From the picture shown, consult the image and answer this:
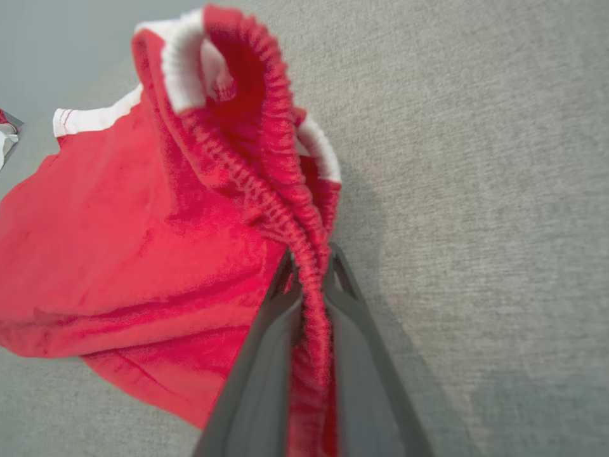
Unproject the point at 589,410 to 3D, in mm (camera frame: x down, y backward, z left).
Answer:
(49, -81, -76)

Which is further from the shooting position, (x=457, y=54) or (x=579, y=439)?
(x=457, y=54)

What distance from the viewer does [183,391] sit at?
12.6 centimetres

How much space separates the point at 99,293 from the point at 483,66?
20.3 cm

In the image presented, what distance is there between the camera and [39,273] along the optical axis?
188 millimetres

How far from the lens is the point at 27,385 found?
18.9 cm

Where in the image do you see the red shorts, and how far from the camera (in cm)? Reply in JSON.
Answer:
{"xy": [104, 254], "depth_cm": 16.6}

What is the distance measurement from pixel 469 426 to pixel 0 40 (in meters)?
1.022

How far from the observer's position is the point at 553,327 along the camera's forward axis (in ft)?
0.295

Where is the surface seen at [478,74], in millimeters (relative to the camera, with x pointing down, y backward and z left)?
(-64, -128, -72)

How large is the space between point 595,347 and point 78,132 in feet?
1.104

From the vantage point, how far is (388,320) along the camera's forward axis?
0.109 m

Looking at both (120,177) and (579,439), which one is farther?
(120,177)

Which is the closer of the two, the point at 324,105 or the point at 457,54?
the point at 457,54

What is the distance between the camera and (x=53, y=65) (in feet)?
2.312

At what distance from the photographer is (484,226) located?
10.7 centimetres

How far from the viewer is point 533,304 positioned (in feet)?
0.308
